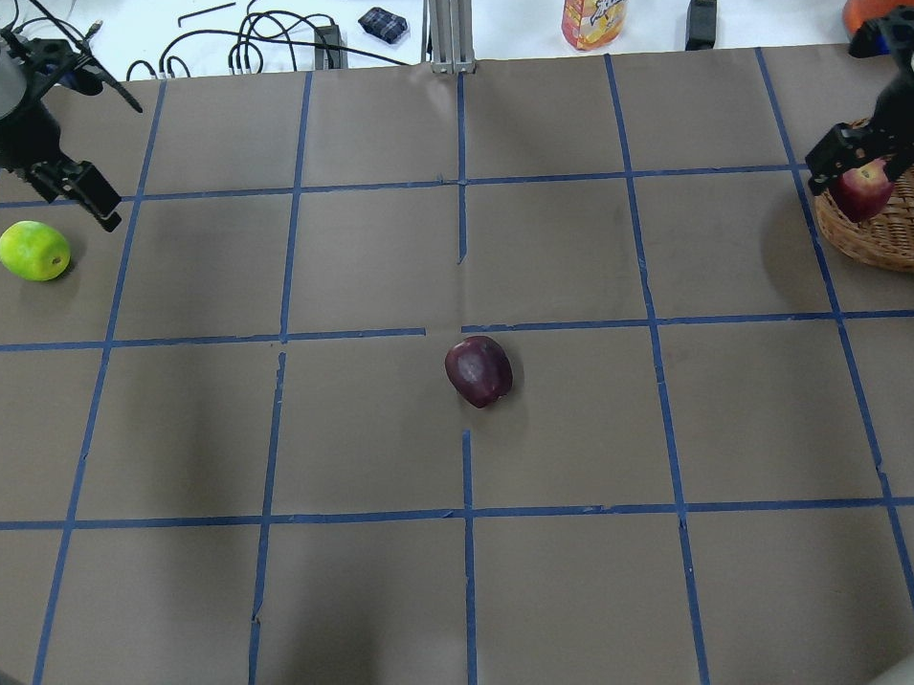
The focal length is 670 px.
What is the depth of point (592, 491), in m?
0.790
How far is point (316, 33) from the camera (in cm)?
120.4
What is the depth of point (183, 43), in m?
1.232
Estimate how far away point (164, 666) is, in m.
0.735
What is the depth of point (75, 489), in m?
0.827
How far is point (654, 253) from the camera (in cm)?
91.5
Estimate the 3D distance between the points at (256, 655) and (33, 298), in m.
0.590
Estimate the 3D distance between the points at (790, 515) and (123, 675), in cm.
76.9
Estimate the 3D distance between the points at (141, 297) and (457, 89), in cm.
56.5
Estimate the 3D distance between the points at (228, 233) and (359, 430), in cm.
36.4
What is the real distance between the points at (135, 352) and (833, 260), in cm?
94.7
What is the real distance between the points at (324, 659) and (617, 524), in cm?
35.9
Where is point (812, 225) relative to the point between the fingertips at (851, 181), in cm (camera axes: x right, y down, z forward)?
4.0, 2.3, 15.6
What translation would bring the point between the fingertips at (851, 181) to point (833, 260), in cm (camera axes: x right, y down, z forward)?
5.9, 7.4, 14.0
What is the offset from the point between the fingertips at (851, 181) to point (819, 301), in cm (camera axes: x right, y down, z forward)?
2.5, 13.1, 11.0
